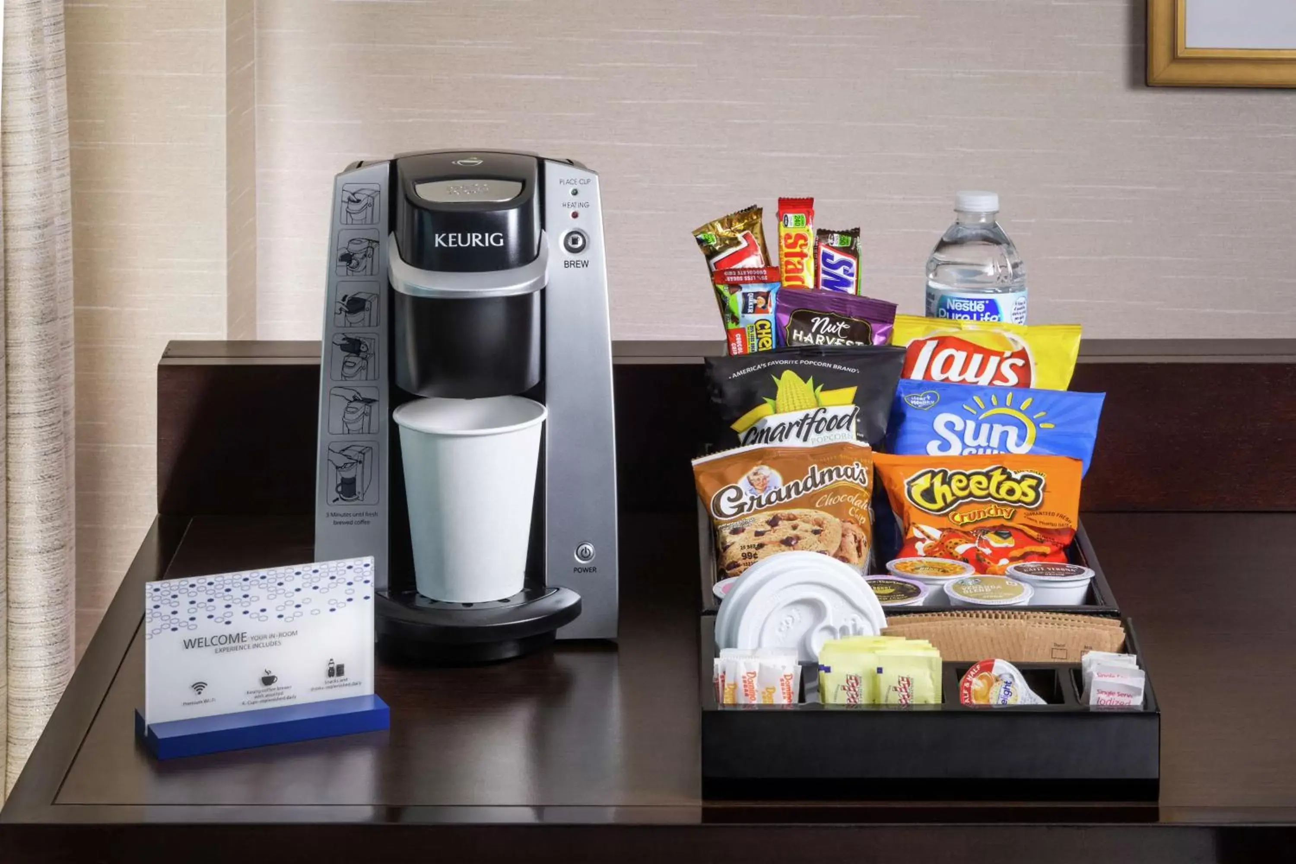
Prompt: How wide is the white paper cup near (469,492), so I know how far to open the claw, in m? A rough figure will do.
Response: 0.07

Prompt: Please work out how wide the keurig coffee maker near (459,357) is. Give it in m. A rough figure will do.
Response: 0.17

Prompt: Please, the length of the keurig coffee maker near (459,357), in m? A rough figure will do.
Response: 0.29

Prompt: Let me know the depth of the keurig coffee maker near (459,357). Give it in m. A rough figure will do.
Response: 1.17

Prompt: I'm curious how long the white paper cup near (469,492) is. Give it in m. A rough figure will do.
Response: 0.11

